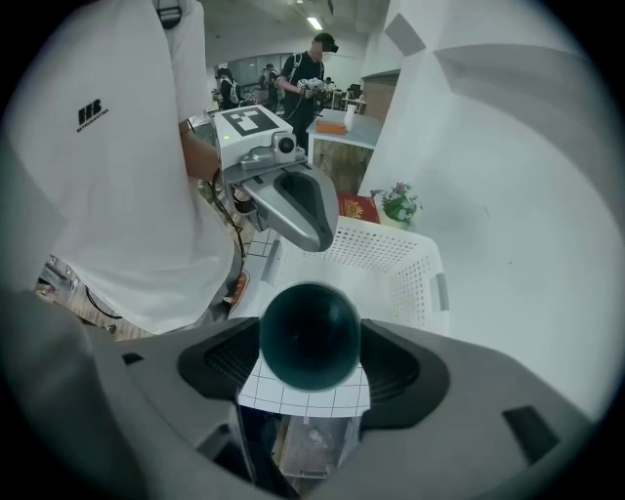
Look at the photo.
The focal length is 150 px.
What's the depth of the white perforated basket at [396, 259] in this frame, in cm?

38.9 cm

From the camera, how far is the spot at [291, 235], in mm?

132 mm

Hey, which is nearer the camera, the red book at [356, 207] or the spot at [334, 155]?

The red book at [356, 207]

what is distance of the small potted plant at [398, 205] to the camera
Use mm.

467 mm

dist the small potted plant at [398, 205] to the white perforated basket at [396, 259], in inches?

8.2 in

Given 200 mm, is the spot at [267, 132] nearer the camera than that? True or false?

True

